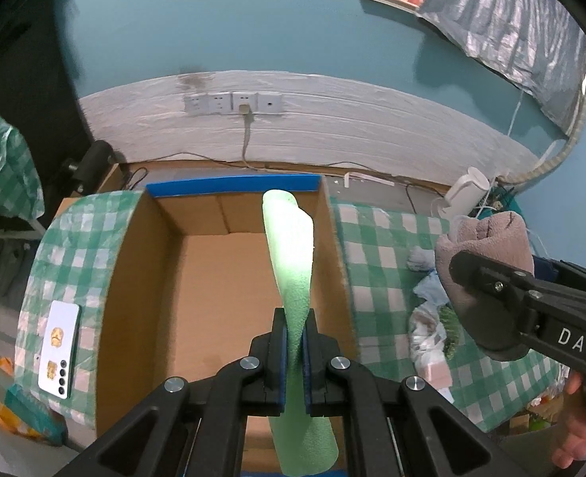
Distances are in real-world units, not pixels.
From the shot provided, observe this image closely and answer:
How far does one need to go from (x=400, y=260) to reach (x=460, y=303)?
0.25 meters

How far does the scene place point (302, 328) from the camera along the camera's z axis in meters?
0.10

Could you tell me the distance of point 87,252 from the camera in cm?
32.1

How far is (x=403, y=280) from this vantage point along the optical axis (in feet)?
1.13

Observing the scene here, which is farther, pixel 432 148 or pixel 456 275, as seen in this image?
pixel 432 148

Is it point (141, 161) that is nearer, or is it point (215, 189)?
point (215, 189)

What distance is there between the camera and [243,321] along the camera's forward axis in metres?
0.29

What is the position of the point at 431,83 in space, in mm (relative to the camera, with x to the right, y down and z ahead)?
(462, -525, 600)

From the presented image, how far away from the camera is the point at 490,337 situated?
109 millimetres

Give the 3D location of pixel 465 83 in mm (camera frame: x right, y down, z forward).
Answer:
(596, -549, 557)

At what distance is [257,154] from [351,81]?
0.45 m

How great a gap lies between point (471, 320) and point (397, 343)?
196 mm

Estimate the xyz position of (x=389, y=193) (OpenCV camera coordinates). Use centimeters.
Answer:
(40.9, -19.4, 96.9)

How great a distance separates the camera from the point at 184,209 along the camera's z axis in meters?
0.31

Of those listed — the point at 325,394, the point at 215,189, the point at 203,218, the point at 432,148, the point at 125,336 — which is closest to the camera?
the point at 325,394

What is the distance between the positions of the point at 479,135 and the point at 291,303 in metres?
1.09

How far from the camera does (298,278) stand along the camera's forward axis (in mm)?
118

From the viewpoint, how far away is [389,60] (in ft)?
1.85

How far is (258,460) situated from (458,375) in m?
0.31

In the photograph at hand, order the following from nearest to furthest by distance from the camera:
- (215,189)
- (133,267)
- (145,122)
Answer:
(133,267) → (215,189) → (145,122)

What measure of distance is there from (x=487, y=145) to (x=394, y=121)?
478mm

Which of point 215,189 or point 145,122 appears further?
point 145,122

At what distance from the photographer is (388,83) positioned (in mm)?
633
